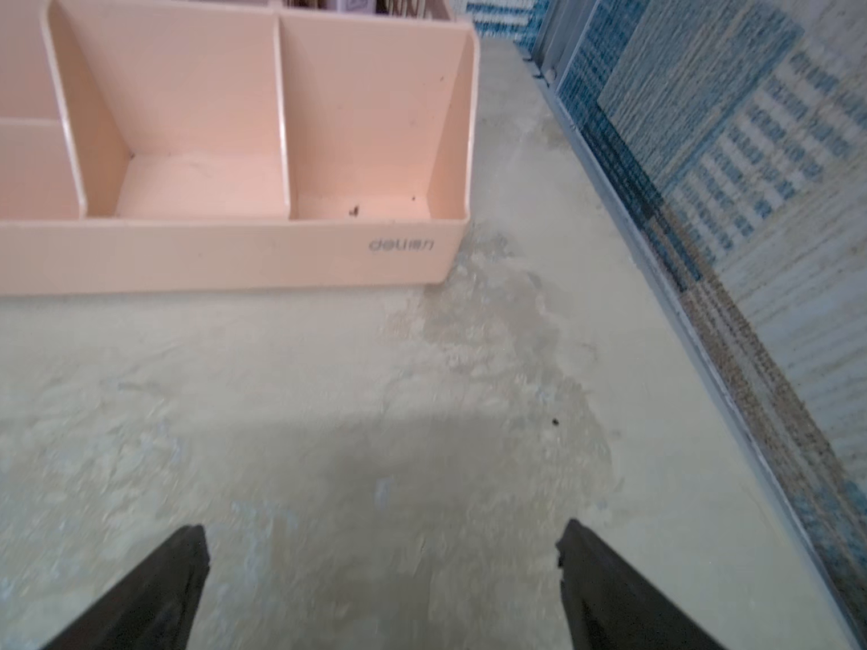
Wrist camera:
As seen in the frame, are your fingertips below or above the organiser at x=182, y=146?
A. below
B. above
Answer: A
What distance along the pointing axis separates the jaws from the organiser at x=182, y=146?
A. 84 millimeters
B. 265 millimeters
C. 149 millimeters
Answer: C
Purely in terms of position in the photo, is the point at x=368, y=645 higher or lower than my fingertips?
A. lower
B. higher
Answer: A
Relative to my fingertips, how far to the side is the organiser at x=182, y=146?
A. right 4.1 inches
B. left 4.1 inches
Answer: B
